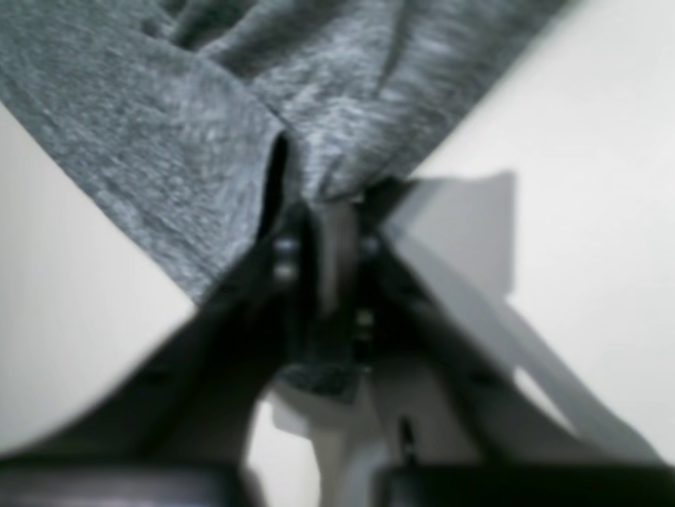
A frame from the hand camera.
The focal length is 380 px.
Estimate, in the real 3D scene, the distance from the surface at (614, 34) to the surface at (549, 389). [centimetres]
8.5 cm
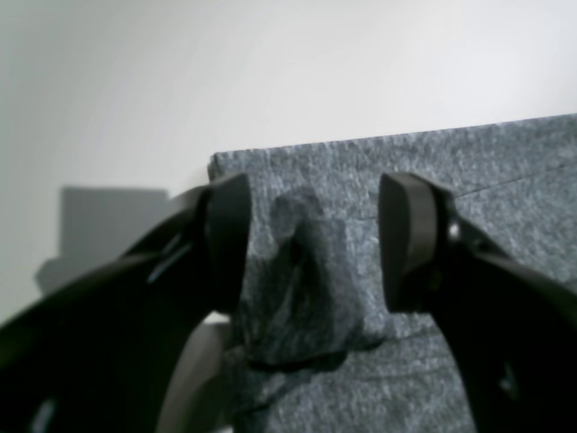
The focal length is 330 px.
Estimate, in the real 3D scene, the distance from the surface at (292, 216) to the surface at (332, 397). [centimetres]
9.6 cm
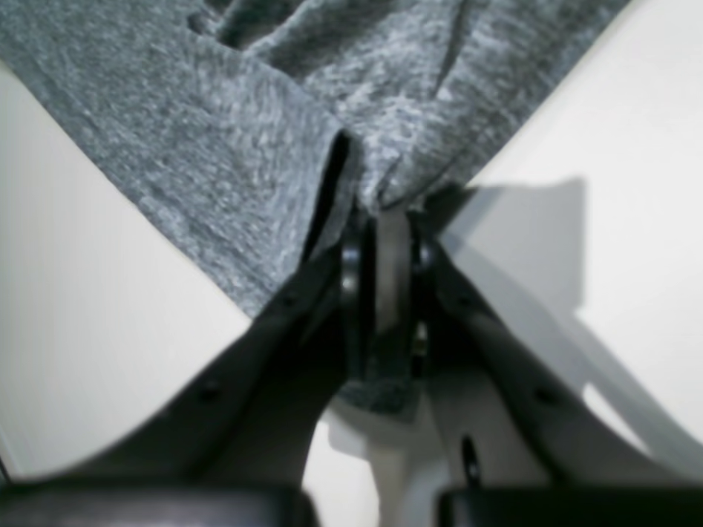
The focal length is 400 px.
Estimate, in the real 3D scene, the distance from the surface at (556, 208) to the surface at (309, 288). [centimetres]
6.4 cm
